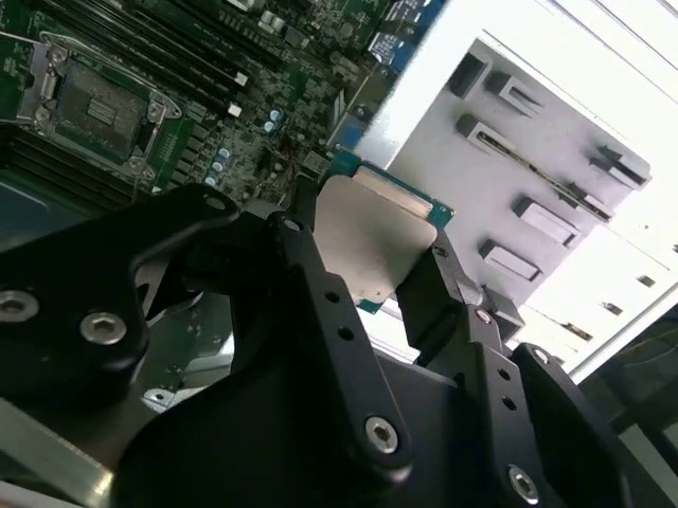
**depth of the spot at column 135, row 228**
8.3 cm

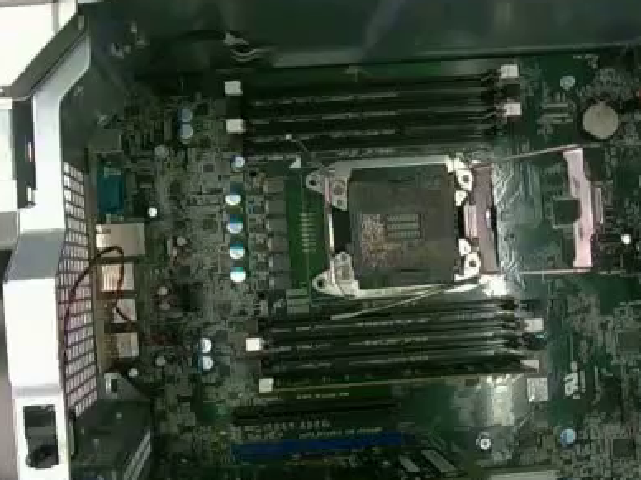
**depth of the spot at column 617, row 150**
38.4 cm

